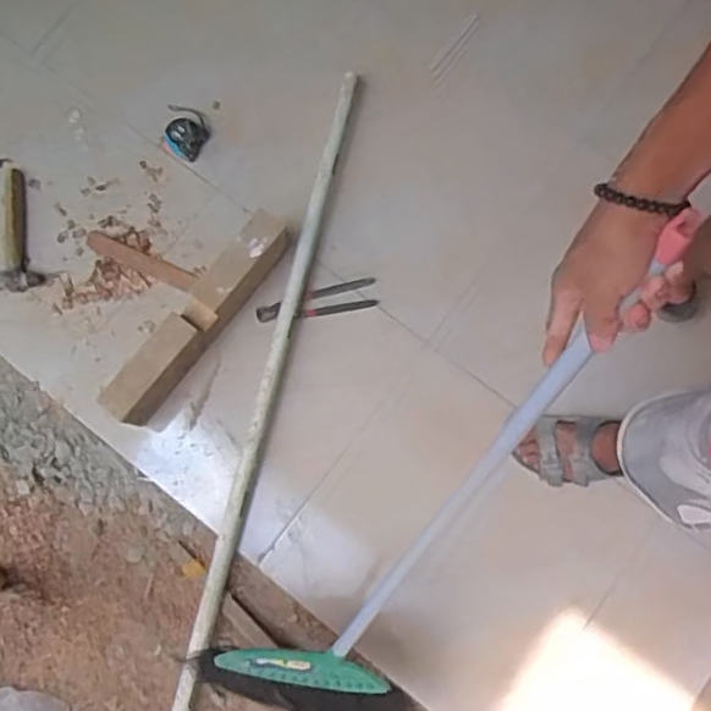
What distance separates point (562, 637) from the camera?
1.152m

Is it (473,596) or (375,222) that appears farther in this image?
(375,222)

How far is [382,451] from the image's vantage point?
1228 millimetres

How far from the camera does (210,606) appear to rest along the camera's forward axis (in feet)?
3.761

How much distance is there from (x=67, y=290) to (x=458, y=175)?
726mm

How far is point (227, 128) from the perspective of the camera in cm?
131.9

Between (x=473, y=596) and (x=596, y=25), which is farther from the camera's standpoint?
(x=596, y=25)

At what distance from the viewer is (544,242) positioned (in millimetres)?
1245

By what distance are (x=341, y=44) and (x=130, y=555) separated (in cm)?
96.9

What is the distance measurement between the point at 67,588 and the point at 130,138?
80.1 centimetres

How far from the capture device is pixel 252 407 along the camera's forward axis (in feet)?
4.065

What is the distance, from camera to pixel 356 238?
1280 millimetres

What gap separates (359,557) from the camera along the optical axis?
1.214 metres

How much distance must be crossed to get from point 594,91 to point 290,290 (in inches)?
25.53

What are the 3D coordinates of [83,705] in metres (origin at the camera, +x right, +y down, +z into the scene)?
(-0.437, 0.563, 1.161)

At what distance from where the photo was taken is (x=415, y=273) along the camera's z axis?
4.172 feet

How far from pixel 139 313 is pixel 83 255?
15.1 centimetres

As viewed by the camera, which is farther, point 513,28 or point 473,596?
point 513,28

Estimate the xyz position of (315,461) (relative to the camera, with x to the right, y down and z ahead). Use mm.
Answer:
(-67, 178, 1217)

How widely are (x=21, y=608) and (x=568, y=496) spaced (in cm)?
91.7

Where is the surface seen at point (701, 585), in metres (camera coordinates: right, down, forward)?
(0.550, 0.366, 1.147)
